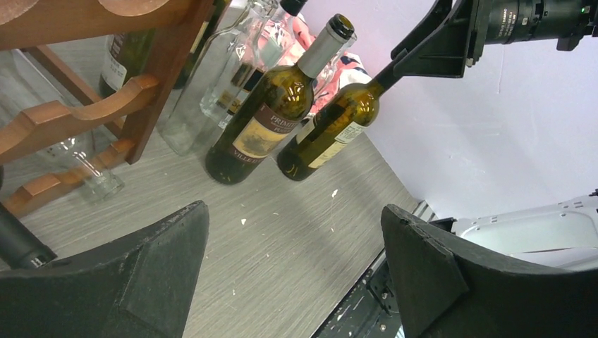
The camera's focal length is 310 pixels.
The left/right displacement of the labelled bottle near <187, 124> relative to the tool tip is 15.2 cm left.
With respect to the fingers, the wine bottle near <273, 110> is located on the left.
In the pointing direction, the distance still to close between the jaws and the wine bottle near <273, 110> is 20.6 cm.
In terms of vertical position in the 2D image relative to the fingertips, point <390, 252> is further down.
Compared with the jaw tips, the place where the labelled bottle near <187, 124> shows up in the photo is higher.
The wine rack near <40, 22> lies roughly 16.7 cm from the fingertips.
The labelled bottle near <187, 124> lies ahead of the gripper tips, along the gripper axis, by 24.0 cm.
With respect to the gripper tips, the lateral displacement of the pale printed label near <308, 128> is 1.9 cm right.
